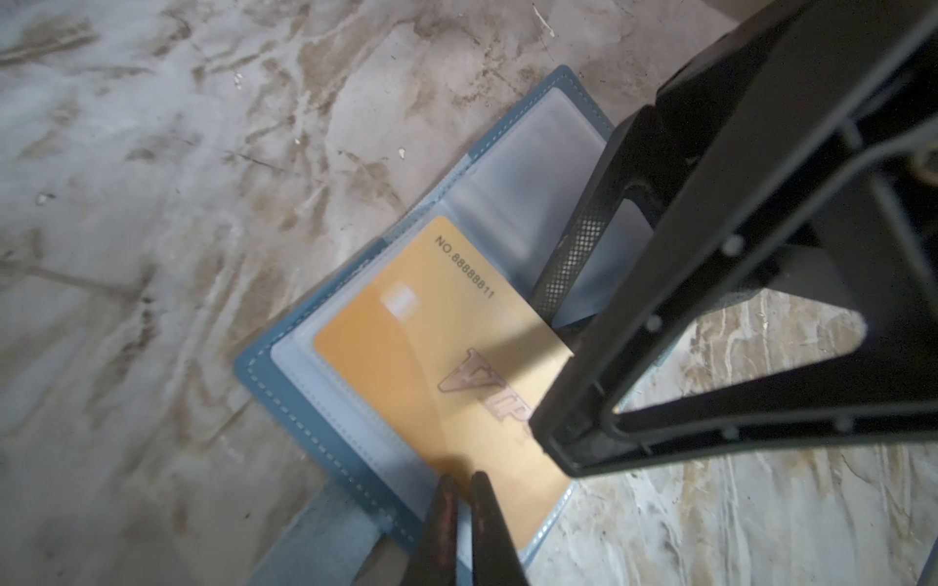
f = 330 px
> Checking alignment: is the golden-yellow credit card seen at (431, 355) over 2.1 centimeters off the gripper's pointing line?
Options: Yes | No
Yes
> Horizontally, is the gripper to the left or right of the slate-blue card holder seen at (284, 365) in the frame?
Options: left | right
right
